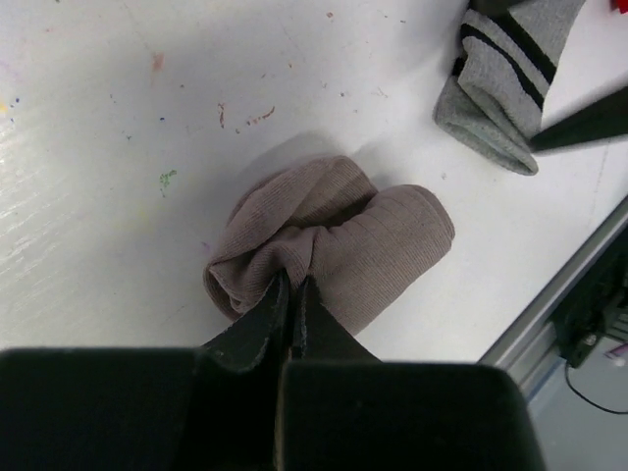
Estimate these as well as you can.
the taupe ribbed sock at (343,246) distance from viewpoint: 14.8 centimetres
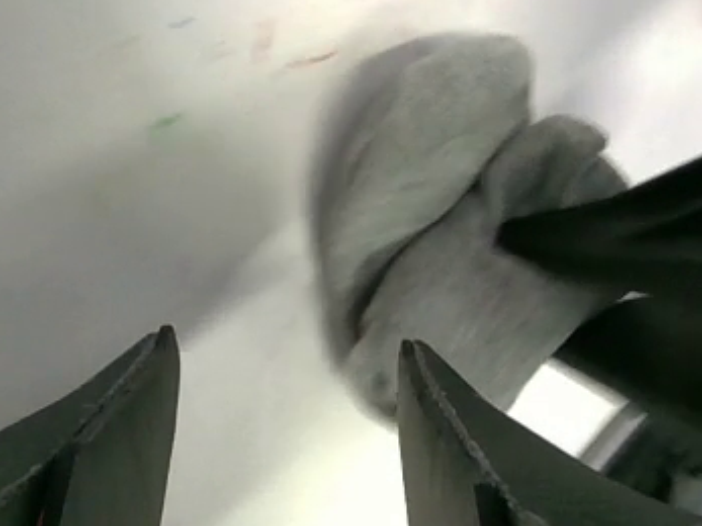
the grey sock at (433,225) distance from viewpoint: 21.3 centimetres
